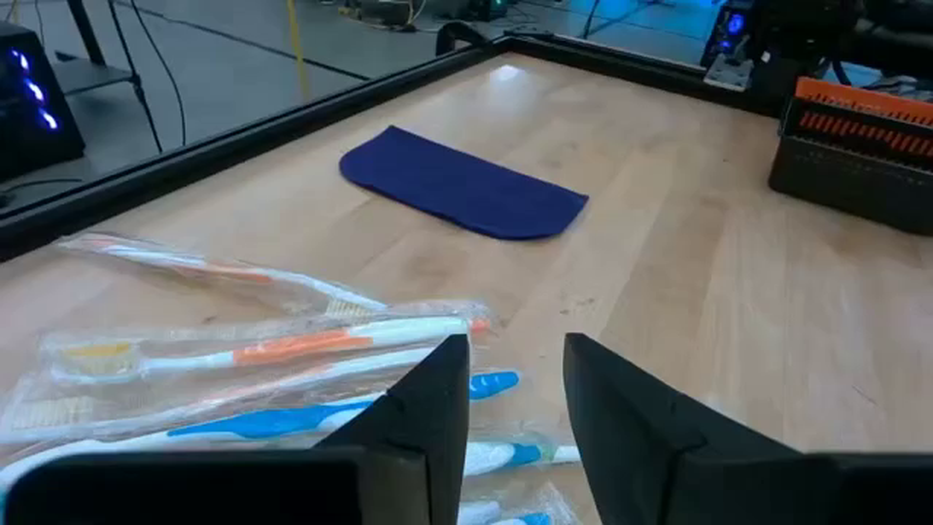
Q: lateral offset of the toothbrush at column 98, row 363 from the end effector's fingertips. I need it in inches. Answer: 7.2 inches to the left
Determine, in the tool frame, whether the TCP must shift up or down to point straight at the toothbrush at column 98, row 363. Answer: Down
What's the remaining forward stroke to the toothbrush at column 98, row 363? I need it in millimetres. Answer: About 90 millimetres
